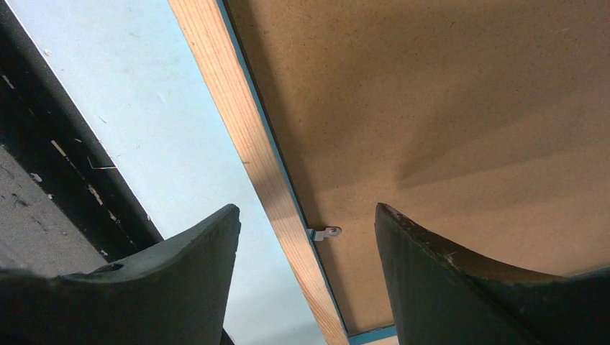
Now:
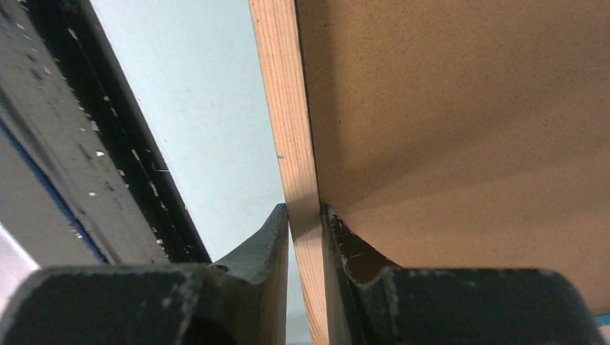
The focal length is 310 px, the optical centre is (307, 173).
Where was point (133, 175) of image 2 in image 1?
[58, 178]
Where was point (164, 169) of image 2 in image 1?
[108, 166]
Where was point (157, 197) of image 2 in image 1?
[103, 206]
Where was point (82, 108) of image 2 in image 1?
out of view
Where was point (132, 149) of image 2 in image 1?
[52, 140]
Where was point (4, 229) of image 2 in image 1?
out of view
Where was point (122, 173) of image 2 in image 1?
[38, 178]
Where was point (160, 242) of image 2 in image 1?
hidden
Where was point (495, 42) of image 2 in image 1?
out of view
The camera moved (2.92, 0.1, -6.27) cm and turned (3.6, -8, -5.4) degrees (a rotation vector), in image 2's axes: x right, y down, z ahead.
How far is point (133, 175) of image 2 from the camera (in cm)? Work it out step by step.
Same point in image 1: (58, 178)
Lens distortion: small
Corrected for the turn = (58, 178) rotated by (-3.6, 8, 5.4) degrees = (122, 177)
Shift in x = 122 - 133 = -11 px
Pixels from centre = 122 - 307 = -185 px
Depth = (focal length * move right - pixels from centre * move ahead) / shift = (310 * 2.92 - (-185) * (-6.27)) / (-11) = (905.2 - 1159.95) / (-11) = -254.75 / (-11) = 23.2 cm
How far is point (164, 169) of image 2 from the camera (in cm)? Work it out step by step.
Same point in image 1: (108, 166)
Lens distortion: small
Corrected for the turn = (108, 166) rotated by (-3.6, 8, 5.4) degrees = (165, 170)
Shift in x = 165 - 164 = 1 px, too small to triangulate
Depth by eye ≈ 22.9 cm
